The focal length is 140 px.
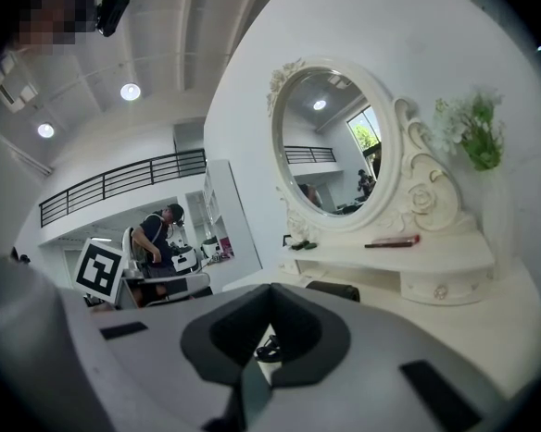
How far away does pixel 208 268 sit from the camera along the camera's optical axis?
4.468 ft

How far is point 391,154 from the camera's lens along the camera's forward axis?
0.821 feet

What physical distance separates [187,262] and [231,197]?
169.9 cm

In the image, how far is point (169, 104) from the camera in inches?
127.03

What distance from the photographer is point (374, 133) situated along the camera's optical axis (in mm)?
286

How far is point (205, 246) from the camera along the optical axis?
2582 mm

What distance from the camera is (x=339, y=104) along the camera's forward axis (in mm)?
351

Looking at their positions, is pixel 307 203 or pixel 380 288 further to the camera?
pixel 307 203

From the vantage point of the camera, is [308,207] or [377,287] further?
[308,207]

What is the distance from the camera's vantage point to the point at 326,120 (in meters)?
0.42

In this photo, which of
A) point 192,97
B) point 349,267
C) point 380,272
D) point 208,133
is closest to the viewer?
point 380,272

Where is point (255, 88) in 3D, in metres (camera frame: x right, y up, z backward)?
(-0.103, 0.845, -0.727)

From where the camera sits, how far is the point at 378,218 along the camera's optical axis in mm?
333

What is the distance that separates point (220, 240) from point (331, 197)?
1807mm

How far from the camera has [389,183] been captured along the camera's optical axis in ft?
0.90

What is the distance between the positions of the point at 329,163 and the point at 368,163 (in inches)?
6.00

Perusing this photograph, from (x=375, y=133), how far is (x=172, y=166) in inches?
170.18

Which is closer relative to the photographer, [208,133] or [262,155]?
[262,155]

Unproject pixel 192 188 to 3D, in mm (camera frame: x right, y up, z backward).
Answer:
(-1930, 676, -3160)

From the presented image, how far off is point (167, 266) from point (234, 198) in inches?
40.24

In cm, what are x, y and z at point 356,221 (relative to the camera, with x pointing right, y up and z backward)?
(26.1, -1.8, -38.8)

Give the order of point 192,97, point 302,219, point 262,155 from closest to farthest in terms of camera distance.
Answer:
point 302,219, point 262,155, point 192,97

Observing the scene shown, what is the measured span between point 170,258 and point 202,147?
3602 mm
